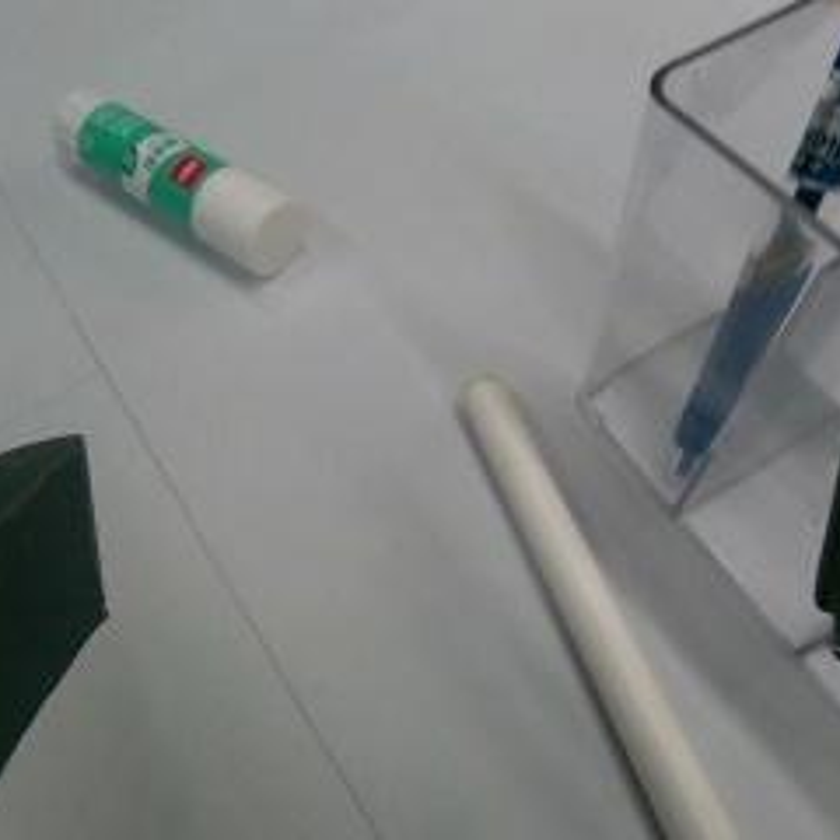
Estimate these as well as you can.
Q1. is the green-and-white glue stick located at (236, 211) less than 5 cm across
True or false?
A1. True.

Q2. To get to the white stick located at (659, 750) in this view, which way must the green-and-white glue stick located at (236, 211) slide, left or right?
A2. Right.

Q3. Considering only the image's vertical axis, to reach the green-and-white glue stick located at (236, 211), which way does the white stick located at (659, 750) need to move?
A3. Up.

